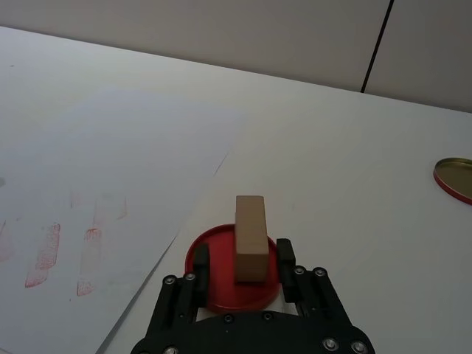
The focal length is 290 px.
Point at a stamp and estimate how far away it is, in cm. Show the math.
Location: (251, 237)
Edge pixels: (251, 195), (251, 282)
Size in pixels = 282 - 195 = 87 px
Actual size ~ 5.3 cm
Distance from the camera = focal length * actual size / size in pixels = 290 * 5.3 / 87 = 17.7 cm
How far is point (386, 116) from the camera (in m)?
0.36
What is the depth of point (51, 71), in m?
0.42
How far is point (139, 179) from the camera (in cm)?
26.2
